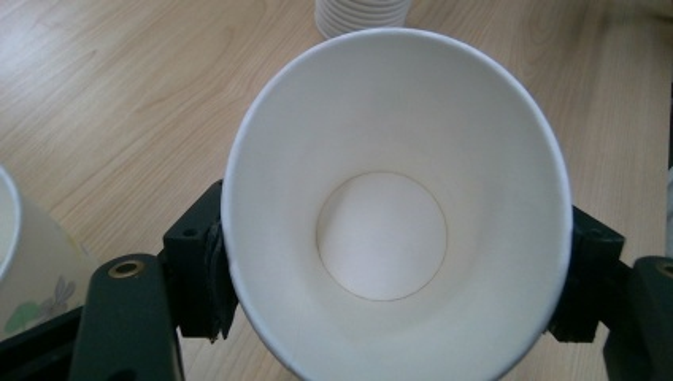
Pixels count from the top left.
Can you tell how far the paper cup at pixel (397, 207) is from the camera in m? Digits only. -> 0.130
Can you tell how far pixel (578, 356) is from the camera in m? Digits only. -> 0.193
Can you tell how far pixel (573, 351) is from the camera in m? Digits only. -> 0.194
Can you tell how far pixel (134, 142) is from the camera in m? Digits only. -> 0.211
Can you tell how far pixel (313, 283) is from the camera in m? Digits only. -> 0.098
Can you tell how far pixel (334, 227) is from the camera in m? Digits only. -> 0.131
